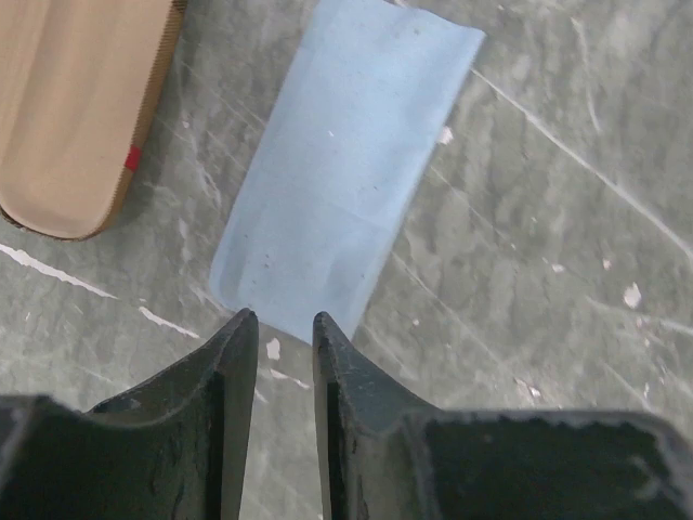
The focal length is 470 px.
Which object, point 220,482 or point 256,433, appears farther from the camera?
point 256,433

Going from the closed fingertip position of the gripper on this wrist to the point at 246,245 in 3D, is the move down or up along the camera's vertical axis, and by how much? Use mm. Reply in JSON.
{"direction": "up", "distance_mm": 25}

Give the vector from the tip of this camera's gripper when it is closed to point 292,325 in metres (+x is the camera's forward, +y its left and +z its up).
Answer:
(0.049, 0.003, -0.009)

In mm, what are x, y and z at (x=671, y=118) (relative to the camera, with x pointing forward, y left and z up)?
(188, -123, 54)

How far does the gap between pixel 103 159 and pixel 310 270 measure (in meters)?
0.104

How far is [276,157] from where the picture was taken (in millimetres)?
197

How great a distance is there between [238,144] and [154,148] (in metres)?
0.039

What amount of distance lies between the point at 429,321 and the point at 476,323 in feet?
0.061

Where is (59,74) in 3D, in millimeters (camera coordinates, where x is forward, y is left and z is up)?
(197, 129, 83)

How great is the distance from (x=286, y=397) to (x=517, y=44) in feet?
0.561

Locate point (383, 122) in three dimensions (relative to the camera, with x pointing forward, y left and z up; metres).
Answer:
(0.194, -0.015, 0.056)

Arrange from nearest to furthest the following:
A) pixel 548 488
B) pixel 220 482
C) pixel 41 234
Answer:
pixel 548 488
pixel 220 482
pixel 41 234

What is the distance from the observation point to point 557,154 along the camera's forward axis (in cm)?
19.1

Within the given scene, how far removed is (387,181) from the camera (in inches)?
7.62

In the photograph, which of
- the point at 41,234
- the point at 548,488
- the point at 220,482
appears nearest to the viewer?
the point at 548,488

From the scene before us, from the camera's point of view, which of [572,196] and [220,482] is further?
[572,196]

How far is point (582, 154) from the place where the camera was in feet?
0.624

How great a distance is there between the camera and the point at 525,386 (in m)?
0.191

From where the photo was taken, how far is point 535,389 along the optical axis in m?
0.190

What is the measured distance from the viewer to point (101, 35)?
0.664 ft

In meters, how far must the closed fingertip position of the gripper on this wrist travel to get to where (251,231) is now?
0.062

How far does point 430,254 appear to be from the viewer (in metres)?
0.193

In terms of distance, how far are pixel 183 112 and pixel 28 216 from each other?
8.1cm

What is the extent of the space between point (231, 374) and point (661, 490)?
77 mm

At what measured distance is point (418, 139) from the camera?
193mm

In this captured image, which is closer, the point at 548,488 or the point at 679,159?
the point at 548,488

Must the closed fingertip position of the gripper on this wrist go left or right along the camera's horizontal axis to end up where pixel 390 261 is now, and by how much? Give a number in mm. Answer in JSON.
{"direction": "right", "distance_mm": 38}
